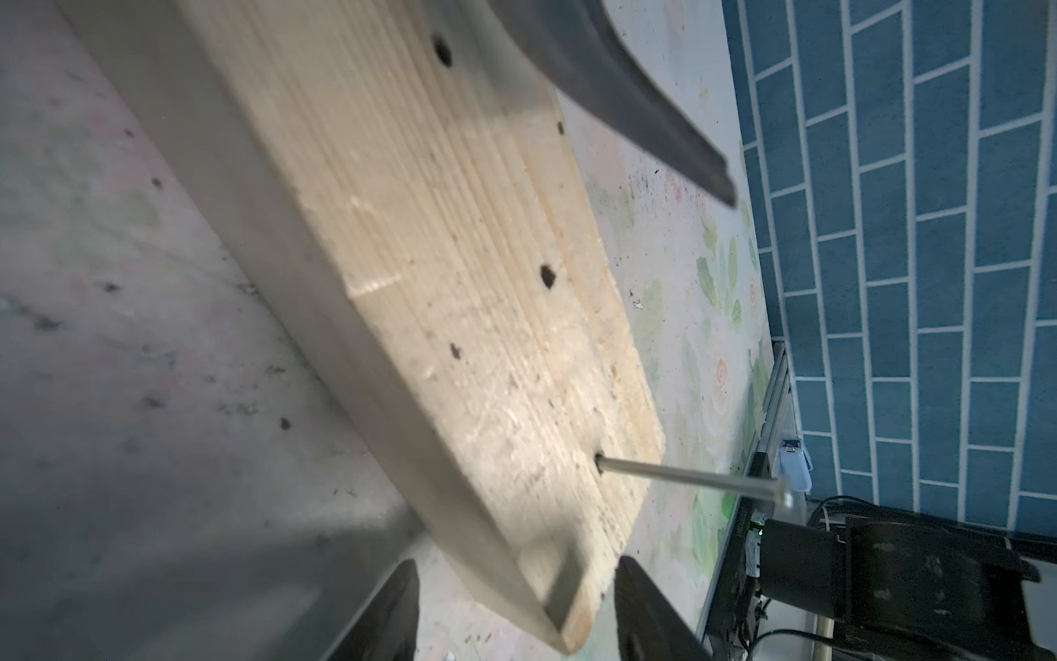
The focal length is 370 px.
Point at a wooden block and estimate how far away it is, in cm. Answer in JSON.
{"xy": [354, 129], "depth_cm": 6.4}
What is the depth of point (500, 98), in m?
0.088
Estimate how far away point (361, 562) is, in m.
0.096
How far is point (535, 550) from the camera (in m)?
0.087
